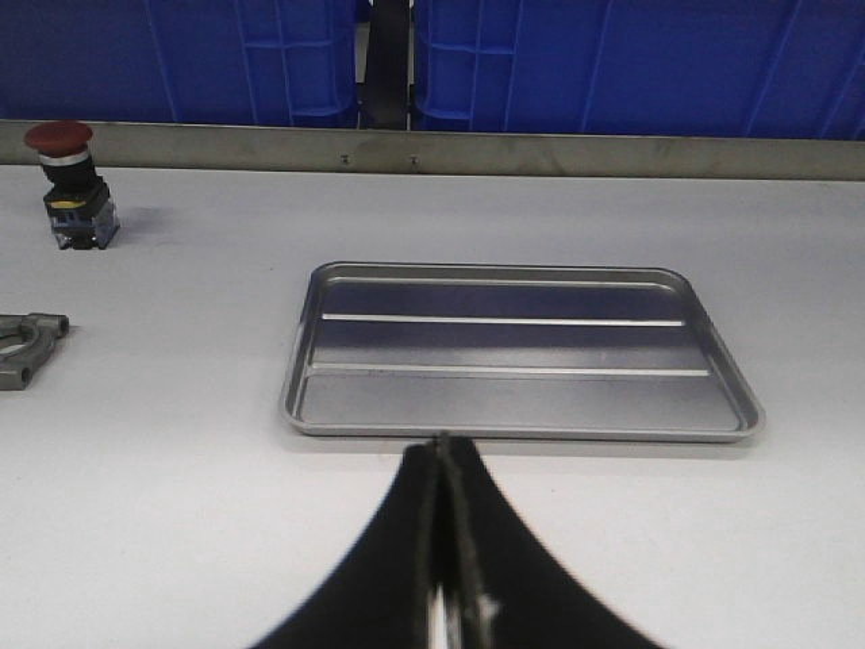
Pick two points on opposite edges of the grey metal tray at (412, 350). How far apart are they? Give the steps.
Actual size: about 23.7 cm
Opposite edges: (294, 349), (728, 355)
Size in the image = sqrt((728 - 294)^2 + (355 - 349)^2) = 434 px
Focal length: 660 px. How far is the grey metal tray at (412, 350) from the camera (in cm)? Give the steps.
Distance = focal length * actual size / size in the image = 660 * 23.7 / 434 = 36.0 cm
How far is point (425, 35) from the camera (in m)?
0.517
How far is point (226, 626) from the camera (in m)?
0.244
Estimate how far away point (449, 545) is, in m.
0.090
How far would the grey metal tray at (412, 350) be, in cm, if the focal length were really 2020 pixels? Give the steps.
Distance = focal length * actual size / size in the image = 2020 * 23.7 / 434 = 110.3 cm
